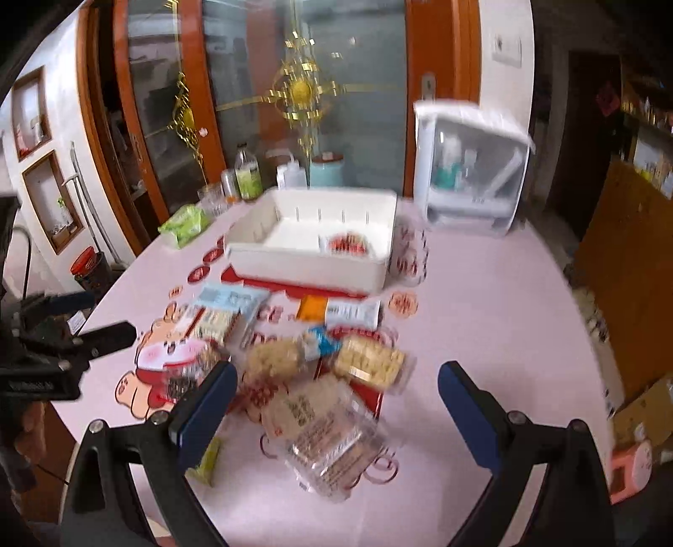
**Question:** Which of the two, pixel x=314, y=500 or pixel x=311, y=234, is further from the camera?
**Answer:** pixel x=311, y=234

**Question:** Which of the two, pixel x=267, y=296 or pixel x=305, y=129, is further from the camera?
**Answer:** pixel x=305, y=129

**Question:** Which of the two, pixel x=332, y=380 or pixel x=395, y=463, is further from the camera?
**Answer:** pixel x=332, y=380

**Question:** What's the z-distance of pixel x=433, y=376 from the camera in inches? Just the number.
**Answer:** 12.9

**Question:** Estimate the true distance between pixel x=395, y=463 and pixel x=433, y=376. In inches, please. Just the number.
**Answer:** 5.2

